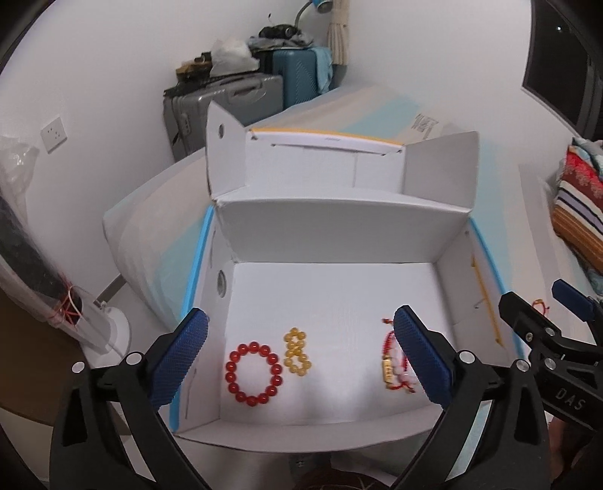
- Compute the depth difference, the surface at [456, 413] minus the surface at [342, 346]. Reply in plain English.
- Depth difference is -9.0 inches.
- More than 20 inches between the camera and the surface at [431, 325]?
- No.
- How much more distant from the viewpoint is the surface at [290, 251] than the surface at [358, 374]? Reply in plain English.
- by 2.7 inches
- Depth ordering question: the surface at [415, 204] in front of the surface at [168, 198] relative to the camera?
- Yes.
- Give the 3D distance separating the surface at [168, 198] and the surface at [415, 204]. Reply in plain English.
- 17.0 inches or so.
